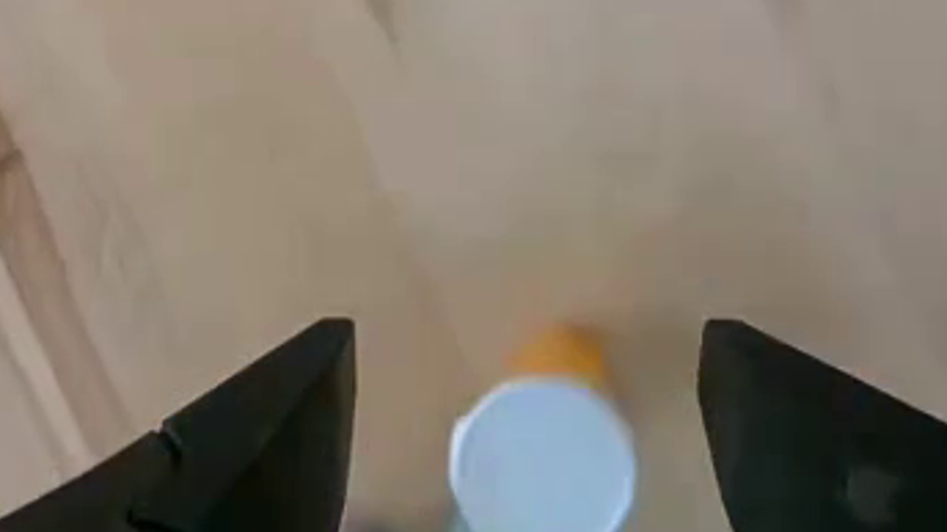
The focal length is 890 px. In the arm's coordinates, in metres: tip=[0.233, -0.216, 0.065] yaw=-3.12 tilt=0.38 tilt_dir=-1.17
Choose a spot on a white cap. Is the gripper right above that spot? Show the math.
White cap: at (540, 445)
Spot straight below the gripper: (568, 296)
Gap right in the image ~ -0.002 m
Gap up in the image ~ -0.017 m
Image right, in the arm's axes = (cos(yaw), sin(yaw)) = (cos(-3.12), sin(-3.12)) = (-1.000, -0.022)
Image up, in the arm's axes = (-sin(yaw), cos(yaw)) = (0.022, -1.000)
Move = gap right * image right + gap up * image up = -0.002 * (-1.000, -0.022) + (-0.017) * (0.022, -1.000) = (0.002, 0.017) m
Target = tip + move = (0.233, -0.216) + (0.002, 0.017) = (0.235, -0.199) m
Length of the move = sqrt(0.002**2 + 0.017**2) = 0.017 m
Lined up (within 0.02 m)? 0.017 < 0.02, so yes
